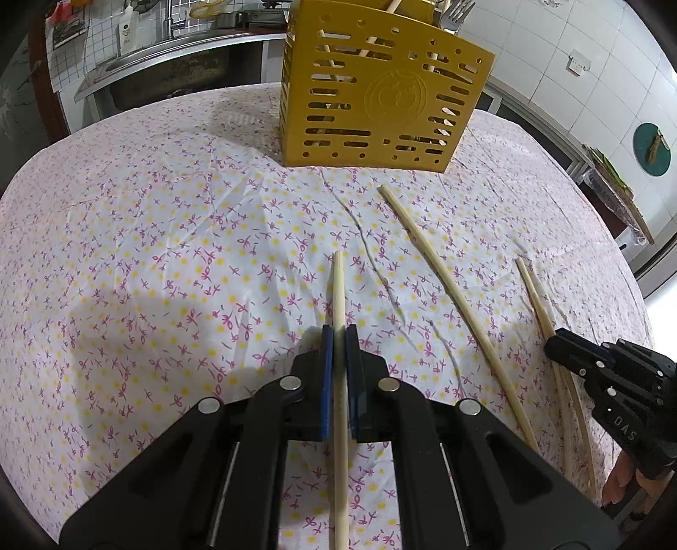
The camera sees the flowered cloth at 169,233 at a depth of 137 mm.
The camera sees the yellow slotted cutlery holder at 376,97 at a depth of 151 mm.
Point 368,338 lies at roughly 127 mm from the camera.
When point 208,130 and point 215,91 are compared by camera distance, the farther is point 215,91.
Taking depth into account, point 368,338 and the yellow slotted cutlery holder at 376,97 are 155 mm apart.
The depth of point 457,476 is 48 mm.
